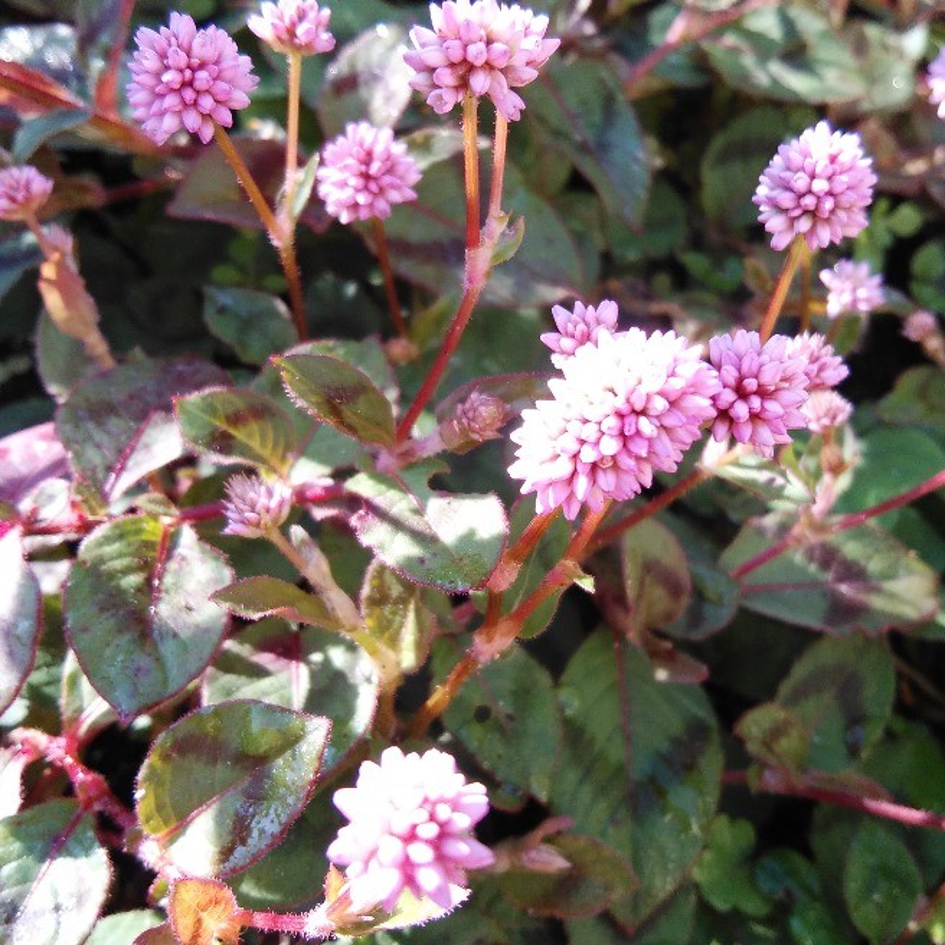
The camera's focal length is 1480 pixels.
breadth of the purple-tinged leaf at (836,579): 0.9 centimeters
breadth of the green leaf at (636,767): 1.5 centimeters
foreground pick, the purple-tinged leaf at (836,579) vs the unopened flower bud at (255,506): The unopened flower bud
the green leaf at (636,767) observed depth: 13.2 centimeters
